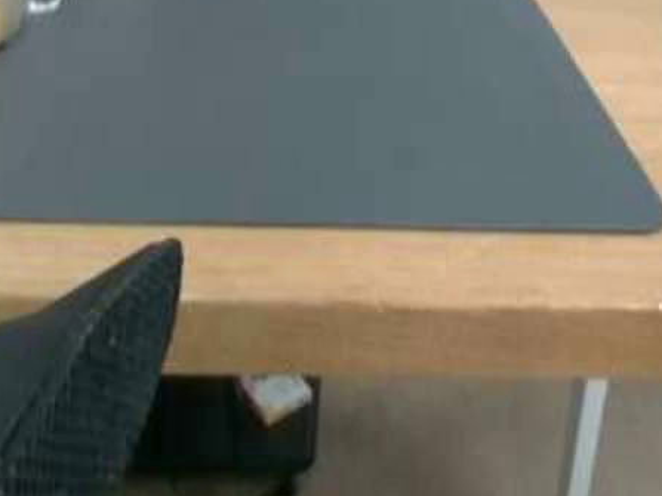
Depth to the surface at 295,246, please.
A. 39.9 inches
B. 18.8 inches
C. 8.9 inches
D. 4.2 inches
C.
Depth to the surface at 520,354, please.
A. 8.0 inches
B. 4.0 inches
A.
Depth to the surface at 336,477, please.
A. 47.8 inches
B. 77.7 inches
A.
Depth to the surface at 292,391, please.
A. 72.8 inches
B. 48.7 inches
B.
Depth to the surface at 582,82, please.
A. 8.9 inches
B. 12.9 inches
B.
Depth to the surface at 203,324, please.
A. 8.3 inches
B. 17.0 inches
A.
